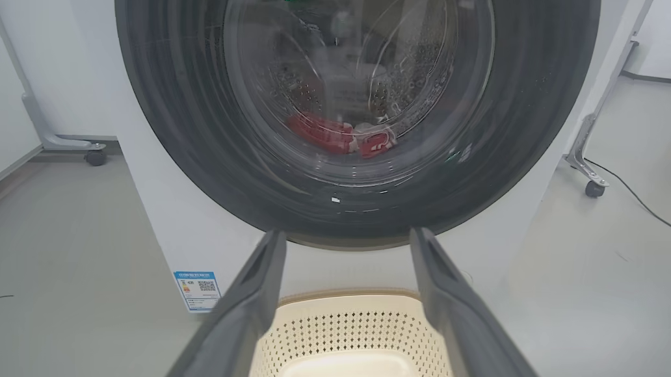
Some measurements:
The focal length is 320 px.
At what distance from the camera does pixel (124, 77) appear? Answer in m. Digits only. 0.31
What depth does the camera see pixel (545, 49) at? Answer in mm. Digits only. 305
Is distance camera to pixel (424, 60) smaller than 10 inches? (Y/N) N.
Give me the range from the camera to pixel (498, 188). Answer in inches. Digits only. 14
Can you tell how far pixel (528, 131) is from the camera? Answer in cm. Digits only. 34
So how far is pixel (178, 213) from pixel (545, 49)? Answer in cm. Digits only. 45
